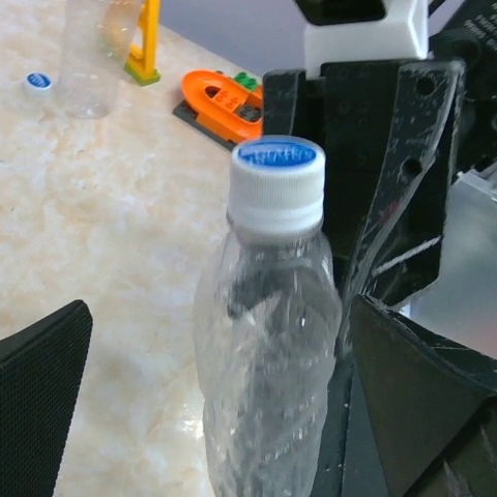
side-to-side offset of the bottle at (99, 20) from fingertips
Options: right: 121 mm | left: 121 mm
left: 121 mm
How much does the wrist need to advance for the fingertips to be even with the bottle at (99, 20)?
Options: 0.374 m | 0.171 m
0.374 m
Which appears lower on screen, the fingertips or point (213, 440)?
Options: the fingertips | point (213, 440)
point (213, 440)
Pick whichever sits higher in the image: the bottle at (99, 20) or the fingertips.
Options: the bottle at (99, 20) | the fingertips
the bottle at (99, 20)
